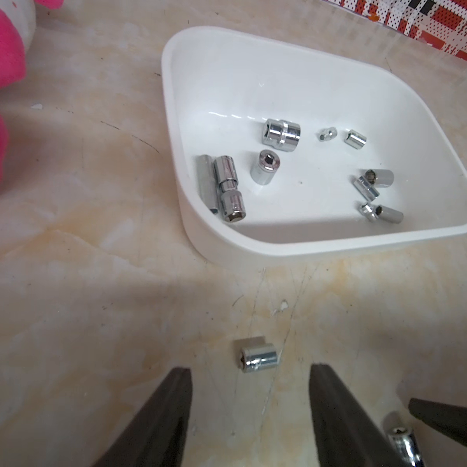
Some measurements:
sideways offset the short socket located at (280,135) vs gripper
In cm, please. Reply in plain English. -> Maybe 2.8 cm to the right.
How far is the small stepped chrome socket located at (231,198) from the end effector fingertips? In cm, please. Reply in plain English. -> Approximately 12.2 cm.
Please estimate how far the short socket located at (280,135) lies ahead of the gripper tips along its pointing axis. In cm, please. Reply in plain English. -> It's 18.1 cm.
